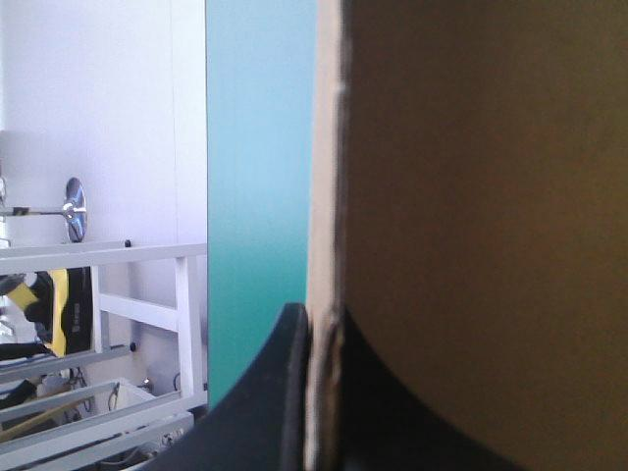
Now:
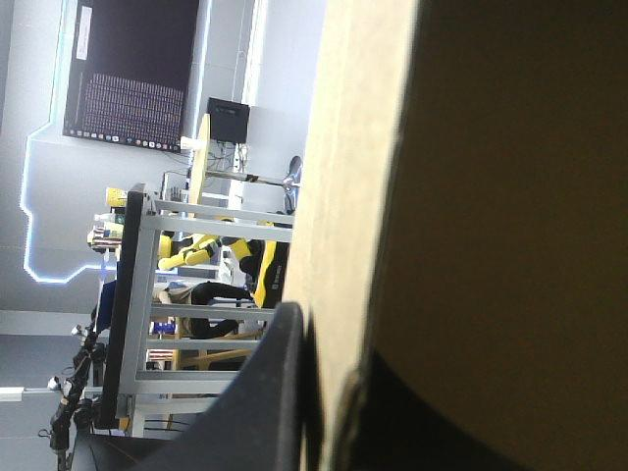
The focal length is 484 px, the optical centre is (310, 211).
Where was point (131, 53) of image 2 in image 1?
out of view
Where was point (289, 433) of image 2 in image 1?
on the gripper
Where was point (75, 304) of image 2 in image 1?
out of view
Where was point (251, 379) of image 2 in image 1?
on the gripper
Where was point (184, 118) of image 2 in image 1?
out of view
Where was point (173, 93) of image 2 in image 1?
out of view
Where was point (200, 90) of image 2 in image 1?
out of view
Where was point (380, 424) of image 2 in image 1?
on the gripper
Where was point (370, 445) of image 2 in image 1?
on the gripper
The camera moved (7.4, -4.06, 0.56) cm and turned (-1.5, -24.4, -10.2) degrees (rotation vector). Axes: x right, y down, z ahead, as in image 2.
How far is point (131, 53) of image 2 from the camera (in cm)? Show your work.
Same point in image 1: out of view, so can't triangulate
Estimated depth: about 459.4 cm
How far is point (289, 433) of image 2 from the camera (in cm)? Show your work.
Same point in image 1: it moves with the camera, so can't triangulate
Estimated depth: about 6.7 cm
